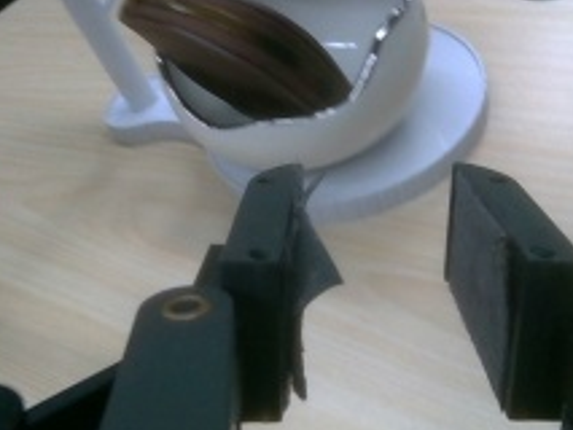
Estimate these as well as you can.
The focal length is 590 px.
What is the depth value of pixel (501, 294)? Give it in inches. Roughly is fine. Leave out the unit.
3
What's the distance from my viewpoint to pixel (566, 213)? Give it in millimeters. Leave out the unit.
258
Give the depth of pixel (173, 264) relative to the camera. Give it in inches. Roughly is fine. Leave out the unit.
12
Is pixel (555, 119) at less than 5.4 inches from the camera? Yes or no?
no
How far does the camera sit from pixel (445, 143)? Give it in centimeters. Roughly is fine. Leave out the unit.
29
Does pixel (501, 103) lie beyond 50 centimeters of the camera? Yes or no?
no
